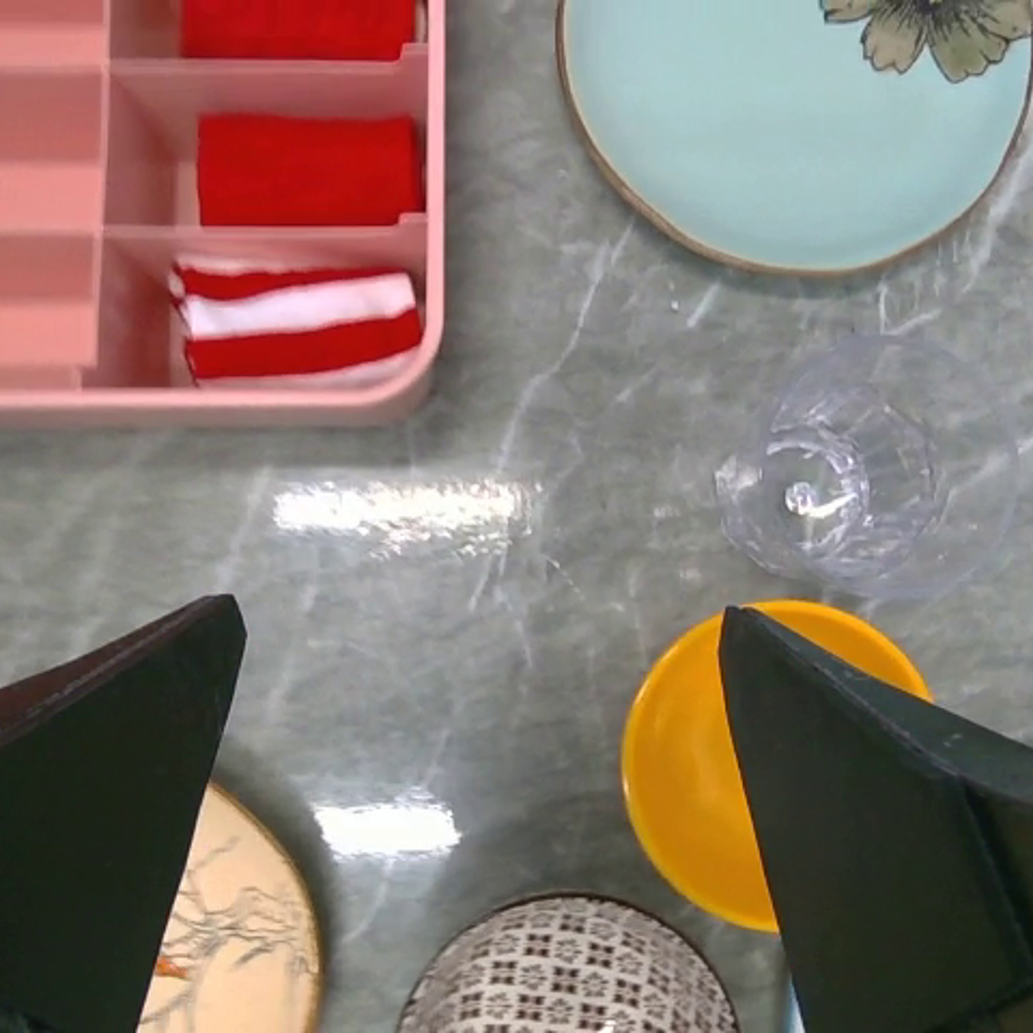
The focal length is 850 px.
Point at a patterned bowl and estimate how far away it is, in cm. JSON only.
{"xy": [579, 963], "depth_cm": 27.3}
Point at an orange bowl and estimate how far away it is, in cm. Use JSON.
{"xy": [678, 769], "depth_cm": 30.6}
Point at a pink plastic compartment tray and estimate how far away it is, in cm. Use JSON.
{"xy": [13, 209], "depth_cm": 35.1}
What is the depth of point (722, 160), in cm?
35.3
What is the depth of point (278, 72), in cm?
29.2
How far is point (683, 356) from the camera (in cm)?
35.6
